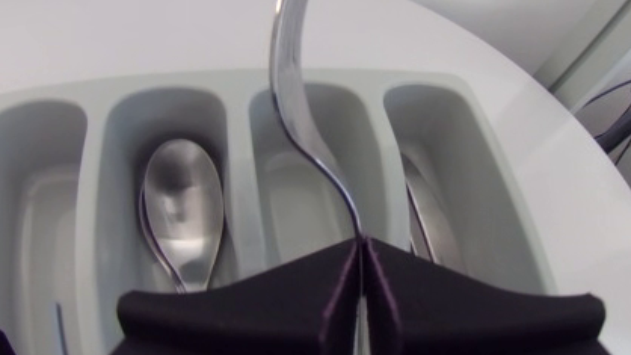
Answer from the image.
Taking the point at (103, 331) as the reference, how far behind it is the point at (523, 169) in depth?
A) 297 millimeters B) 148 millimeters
B
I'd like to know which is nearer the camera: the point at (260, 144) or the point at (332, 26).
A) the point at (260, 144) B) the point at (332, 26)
A
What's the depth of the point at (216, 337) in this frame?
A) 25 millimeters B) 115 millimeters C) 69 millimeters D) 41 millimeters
D
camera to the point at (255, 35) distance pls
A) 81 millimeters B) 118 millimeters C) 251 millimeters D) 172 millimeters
C
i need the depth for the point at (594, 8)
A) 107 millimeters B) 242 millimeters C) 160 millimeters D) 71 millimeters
B
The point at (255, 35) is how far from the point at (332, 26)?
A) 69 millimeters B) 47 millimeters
A
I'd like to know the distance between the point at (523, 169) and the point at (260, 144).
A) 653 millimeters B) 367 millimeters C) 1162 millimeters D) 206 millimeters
D
